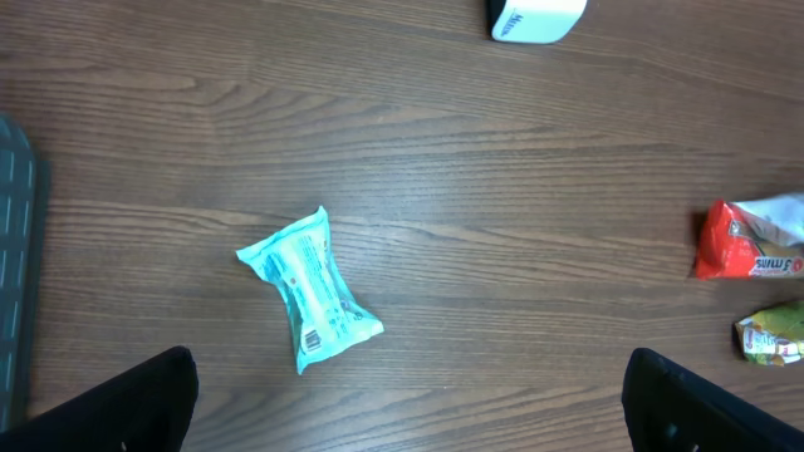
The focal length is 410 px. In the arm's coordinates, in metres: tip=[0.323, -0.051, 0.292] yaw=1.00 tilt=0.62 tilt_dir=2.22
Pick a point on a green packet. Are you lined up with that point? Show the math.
Green packet: at (292, 259)
Where the gripper would land if lowered vertically: (328, 300)
Gap right in the picture ≈ -0.032 m
Gap up in the picture ≈ 0.035 m
Picture right, in the arm's axes = (cos(yaw), sin(yaw)) = (cos(1.00), sin(1.00)) = (0.540, 0.841)
Picture up, in the arm's axes = (-sin(yaw), cos(yaw)) = (-0.841, 0.540)
Move = gap right × picture right + gap up × picture up = -0.032 × (0.540, 0.841) + 0.035 × (-0.841, 0.540) = (-0.047, -0.008) m
Goal = tip + move = (0.323, -0.051) + (-0.047, -0.008) = (0.276, -0.059) m
Distance to move = √((-0.047)² + (-0.008)²) = 0.048 m
Lined up (within 0.02 m)? 0.048 ≥ 0.02, so no
